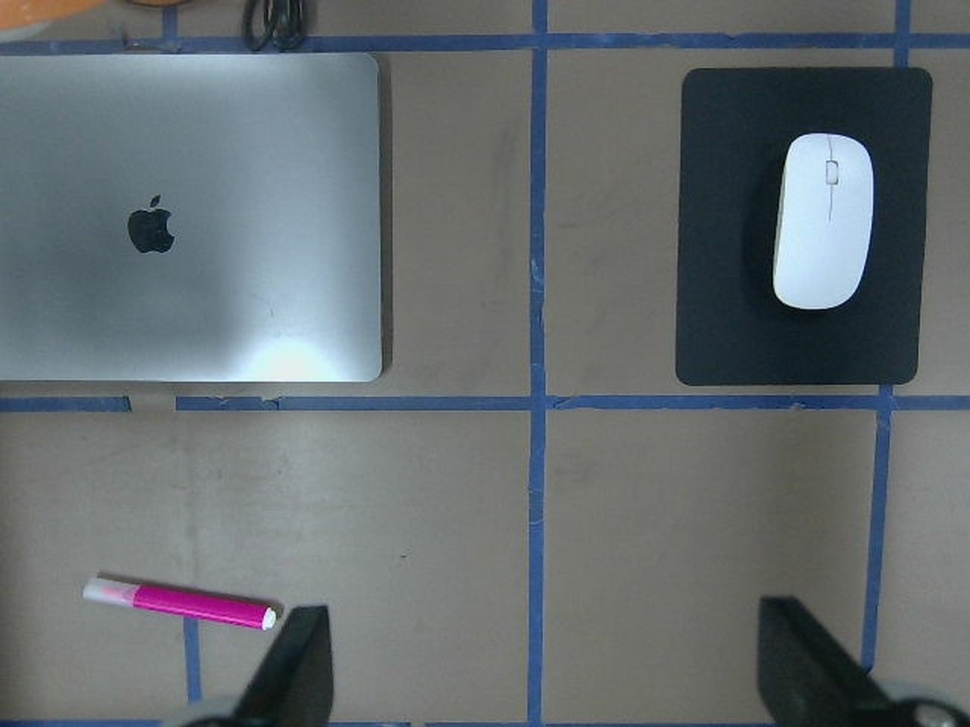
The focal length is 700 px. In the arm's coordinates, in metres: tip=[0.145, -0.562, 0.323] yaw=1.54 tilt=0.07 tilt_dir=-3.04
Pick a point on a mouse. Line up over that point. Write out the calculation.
Mouse: pixel (822, 221)
Where the gripper would land: (512, 430)
Offset right in the picture ≈ 0.195 m
Offset up in the picture ≈ 0.131 m
Picture right, in the arm's axes = (cos(yaw), sin(yaw)) = (cos(1.54), sin(1.54)) = (0.031, 1.000)
Picture up, in the arm's axes = (-sin(yaw), cos(yaw)) = (-1.000, 0.031)
Move = offset right · picture right + offset up · picture up = 0.195 · (0.031, 1.000) + 0.131 · (-1.000, 0.031) = (-0.125, 0.199) m
Target = tip + move = (0.145, -0.562) + (-0.125, 0.199) = (0.020, -0.363) m
Distance to move = √((-0.125)² + 0.199²) = 0.235 m
Already lined up (within 0.02 m)? 0.235 ≥ 0.02, so no
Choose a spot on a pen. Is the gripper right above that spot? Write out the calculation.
Pen: pixel (181, 600)
Where the gripper would land: (512, 430)
Offset right in the picture ≈ -0.234 m
Offset up in the picture ≈ -0.114 m
Picture right, in the arm's axes = (cos(yaw), sin(yaw)) = (cos(1.54), sin(1.54)) = (0.031, 1.000)
Picture up, in the arm's axes = (-sin(yaw), cos(yaw)) = (-1.000, 0.031)
Move = offset right · picture right + offset up · picture up = -0.234 · (0.031, 1.000) + (-0.114) · (-1.000, 0.031) = (0.107, -0.238) m
Target = tip + move = (0.145, -0.562) + (0.107, -0.238) = (0.252, -0.800) m
Distance to move = √(0.107² + (-0.238)²) = 0.261 m
Lined up (within 0.02 m)? 0.261 ≥ 0.02, so no
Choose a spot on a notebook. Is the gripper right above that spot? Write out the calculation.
Notebook: pixel (190, 212)
Where the gripper would land: (512, 430)
Offset right in the picture ≈ -0.208 m
Offset up in the picture ≈ 0.151 m
Picture right, in the arm's axes = (cos(yaw), sin(yaw)) = (cos(1.54), sin(1.54)) = (0.031, 1.000)
Picture up, in the arm's axes = (-sin(yaw), cos(yaw)) = (-1.000, 0.031)
Move = offset right · picture right + offset up · picture up = -0.208 · (0.031, 1.000) + 0.151 · (-1.000, 0.031) = (-0.157, -0.203) m
Target = tip + move = (0.145, -0.562) + (-0.157, -0.203) = (-0.012, -0.765) m
Distance to move = √((-0.157)² + (-0.203)²) = 0.257 m
Lined up (within 0.02 m)? 0.257 ≥ 0.02, so no
